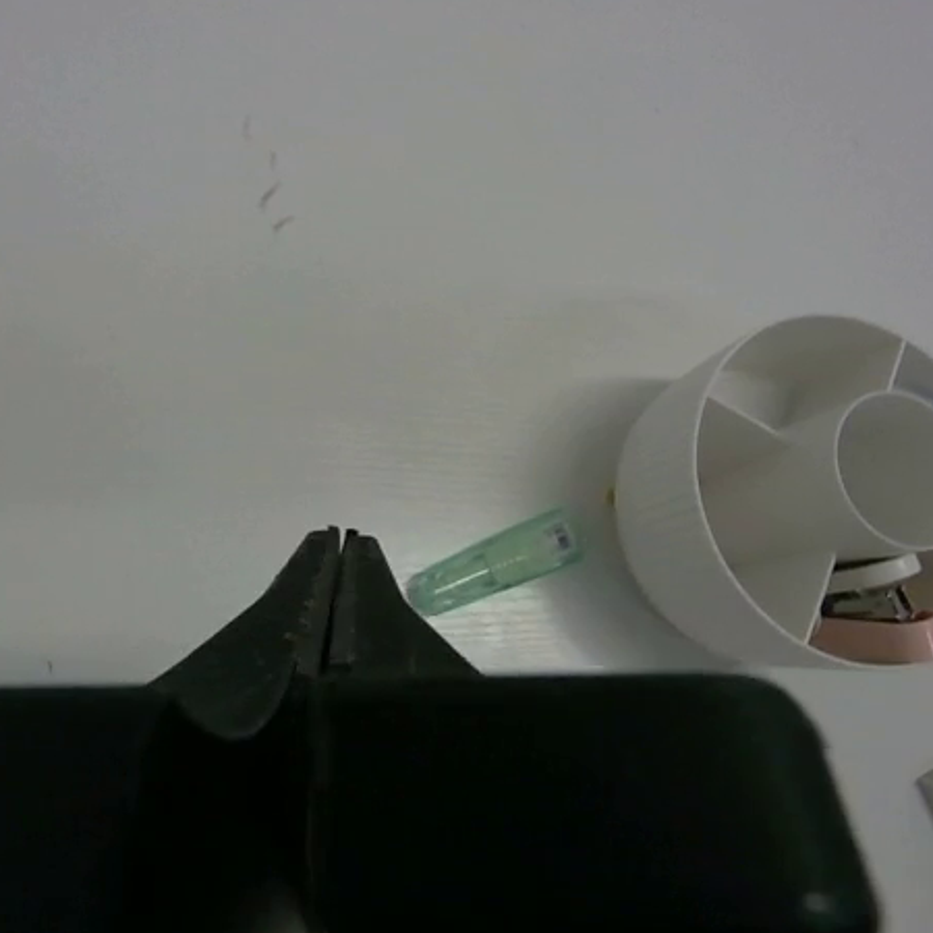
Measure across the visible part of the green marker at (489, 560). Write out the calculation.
Real span ≈ 2.5 cm
Endpoints: (481, 540), (501, 590)
Span in pixels = √((501 − 481)² + (590 − 540)²) = 54 px
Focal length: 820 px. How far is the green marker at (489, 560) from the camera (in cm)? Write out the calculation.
Distance = focal length × real span / span in pixels = 820 × 2.5 / 54 = 38.0 cm
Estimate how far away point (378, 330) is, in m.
0.407
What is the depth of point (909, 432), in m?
0.321
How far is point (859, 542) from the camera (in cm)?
30.1
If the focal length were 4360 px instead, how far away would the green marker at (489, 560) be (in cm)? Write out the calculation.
Distance = focal length × real span / span in pixels = 4360 × 2.5 / 54 = 201.9 cm
